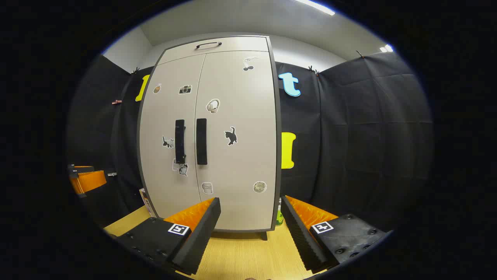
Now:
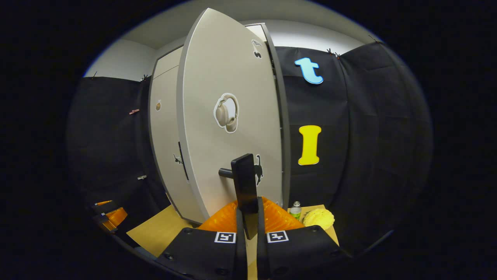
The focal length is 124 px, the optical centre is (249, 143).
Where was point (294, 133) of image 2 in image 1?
hidden
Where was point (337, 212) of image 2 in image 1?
hidden
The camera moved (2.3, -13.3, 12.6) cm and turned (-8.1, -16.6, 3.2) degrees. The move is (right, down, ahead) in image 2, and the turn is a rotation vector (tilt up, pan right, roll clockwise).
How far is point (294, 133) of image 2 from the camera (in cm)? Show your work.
Same point in image 1: hidden, so can't triangulate
Depth by eye ≈ 72.5 cm
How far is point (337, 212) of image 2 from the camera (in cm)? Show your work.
Same point in image 1: hidden, so can't triangulate
Depth by eye ≈ 69.3 cm
